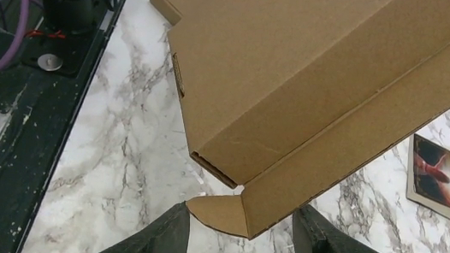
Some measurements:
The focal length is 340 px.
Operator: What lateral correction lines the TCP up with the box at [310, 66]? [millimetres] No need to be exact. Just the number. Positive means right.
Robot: 27
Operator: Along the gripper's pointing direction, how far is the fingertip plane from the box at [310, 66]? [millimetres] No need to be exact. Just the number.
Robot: 23
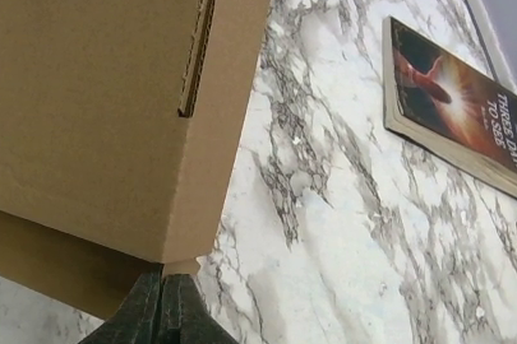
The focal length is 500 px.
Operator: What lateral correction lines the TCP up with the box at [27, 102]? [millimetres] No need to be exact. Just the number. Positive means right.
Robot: -44
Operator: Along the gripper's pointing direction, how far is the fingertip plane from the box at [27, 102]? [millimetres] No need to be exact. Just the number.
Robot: 51
